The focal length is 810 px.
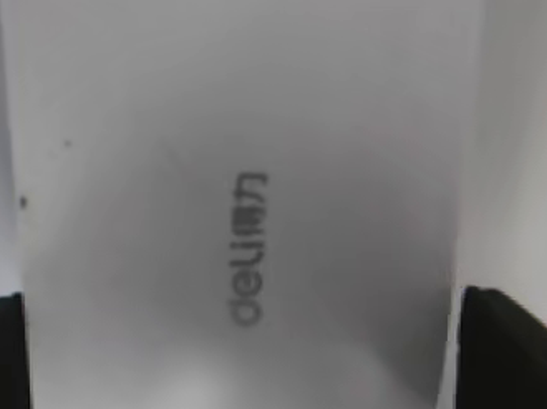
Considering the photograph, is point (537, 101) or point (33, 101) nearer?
point (33, 101)

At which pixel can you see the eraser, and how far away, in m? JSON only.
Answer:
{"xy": [242, 110], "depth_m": 0.101}

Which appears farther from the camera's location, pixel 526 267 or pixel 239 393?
pixel 526 267

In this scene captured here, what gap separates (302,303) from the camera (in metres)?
0.11

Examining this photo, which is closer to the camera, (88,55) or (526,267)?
(88,55)

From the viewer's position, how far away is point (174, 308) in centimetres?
10.8

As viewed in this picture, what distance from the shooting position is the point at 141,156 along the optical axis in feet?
0.33

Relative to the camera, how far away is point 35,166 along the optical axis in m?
0.10

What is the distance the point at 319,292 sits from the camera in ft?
0.36

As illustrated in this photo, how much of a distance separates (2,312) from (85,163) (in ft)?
0.08

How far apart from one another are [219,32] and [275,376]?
0.05 meters

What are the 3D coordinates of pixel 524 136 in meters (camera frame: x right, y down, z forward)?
(0.052, -0.014, 0.168)

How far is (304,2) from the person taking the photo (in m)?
0.10

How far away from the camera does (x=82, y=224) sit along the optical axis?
103 mm

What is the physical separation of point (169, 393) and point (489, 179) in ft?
0.29

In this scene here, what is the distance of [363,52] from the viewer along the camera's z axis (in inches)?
4.01

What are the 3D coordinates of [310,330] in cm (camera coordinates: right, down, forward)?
(0.5, 1.7, 11.1)
